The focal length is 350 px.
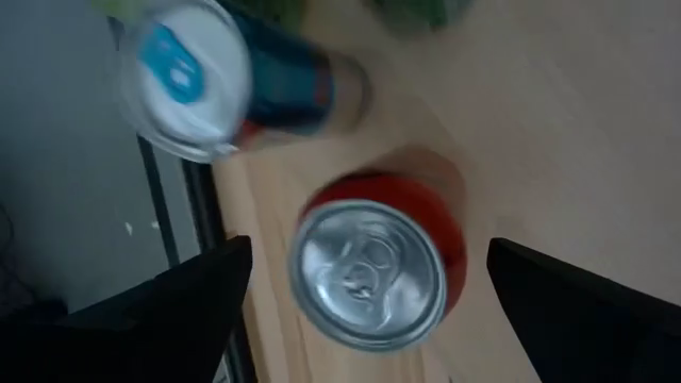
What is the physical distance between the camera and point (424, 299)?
0.101 meters

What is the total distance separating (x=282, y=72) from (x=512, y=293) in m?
0.099

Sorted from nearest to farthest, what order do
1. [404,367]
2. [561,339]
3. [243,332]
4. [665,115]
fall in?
[561,339], [665,115], [404,367], [243,332]

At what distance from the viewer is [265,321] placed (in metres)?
0.340

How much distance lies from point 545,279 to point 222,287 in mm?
78

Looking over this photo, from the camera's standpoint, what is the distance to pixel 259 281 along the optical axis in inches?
13.11

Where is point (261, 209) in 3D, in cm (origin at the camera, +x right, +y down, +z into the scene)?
(-7.5, 1.3, 31.6)

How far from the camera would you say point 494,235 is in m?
0.209

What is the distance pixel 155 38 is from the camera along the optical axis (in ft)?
0.331

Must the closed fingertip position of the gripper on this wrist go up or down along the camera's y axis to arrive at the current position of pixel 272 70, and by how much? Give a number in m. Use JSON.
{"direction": "up", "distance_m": 0.059}

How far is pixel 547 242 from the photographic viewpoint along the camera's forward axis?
7.84 inches

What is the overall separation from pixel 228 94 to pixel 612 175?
0.196 meters

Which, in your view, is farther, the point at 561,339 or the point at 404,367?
the point at 404,367

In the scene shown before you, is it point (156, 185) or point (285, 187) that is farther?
point (156, 185)

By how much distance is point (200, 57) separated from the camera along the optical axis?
0.099m

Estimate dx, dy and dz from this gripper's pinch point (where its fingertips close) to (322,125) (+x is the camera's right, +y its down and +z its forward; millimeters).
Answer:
(-20, -53, 57)

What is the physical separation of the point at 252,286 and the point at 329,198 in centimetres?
25.8

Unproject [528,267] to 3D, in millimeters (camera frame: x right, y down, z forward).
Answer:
(47, 19, 87)

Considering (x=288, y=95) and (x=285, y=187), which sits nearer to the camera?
(x=288, y=95)

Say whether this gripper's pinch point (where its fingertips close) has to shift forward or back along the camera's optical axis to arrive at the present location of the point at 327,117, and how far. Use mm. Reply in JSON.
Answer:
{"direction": "forward", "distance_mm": 54}

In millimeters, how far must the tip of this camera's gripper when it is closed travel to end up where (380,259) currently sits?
6

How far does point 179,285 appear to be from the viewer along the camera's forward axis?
0.232 ft

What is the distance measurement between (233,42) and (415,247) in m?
0.077

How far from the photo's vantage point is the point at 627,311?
0.203ft

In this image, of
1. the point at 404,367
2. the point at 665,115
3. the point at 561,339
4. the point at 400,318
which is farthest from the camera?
the point at 404,367

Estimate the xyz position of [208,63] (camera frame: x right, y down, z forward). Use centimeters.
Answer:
(-3.9, -3.8, 9.9)
